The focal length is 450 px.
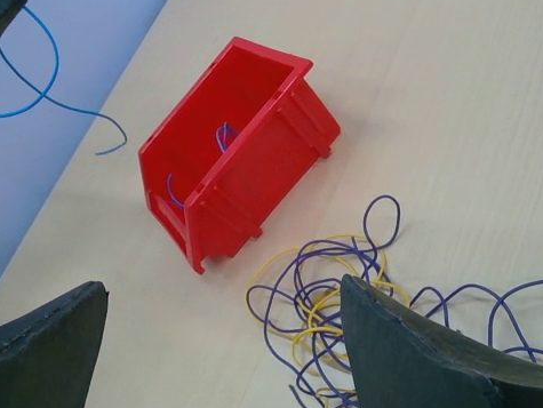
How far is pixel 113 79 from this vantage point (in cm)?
79.9

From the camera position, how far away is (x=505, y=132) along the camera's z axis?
1.020 feet

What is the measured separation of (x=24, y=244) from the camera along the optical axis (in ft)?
2.135

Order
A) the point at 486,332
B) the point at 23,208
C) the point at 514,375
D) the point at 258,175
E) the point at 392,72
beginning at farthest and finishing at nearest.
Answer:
1. the point at 23,208
2. the point at 392,72
3. the point at 258,175
4. the point at 486,332
5. the point at 514,375

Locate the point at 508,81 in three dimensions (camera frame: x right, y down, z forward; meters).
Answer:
(0.164, -0.085, 0.330)

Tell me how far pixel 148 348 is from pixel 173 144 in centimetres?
19.0

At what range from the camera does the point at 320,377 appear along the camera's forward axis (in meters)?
0.291

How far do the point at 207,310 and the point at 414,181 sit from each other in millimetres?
193

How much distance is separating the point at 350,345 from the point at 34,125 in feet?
2.358

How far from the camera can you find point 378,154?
0.360 m

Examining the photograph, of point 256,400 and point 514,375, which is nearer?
point 514,375

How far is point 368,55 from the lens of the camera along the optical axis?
1.398ft

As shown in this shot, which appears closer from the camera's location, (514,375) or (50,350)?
(514,375)

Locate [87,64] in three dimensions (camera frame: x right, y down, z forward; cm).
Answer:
(-31.4, -23.8, 76.1)

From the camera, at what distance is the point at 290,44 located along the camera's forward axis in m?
0.510

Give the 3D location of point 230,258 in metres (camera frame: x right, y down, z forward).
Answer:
(-0.036, 0.048, 0.392)

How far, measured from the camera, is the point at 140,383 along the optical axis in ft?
1.229

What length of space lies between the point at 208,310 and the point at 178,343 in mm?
39

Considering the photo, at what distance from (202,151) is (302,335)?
0.705 feet

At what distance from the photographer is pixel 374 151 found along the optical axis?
364 millimetres

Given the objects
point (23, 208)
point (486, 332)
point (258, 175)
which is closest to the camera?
point (486, 332)

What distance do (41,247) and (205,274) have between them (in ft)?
1.114

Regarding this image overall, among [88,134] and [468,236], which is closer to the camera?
[468,236]
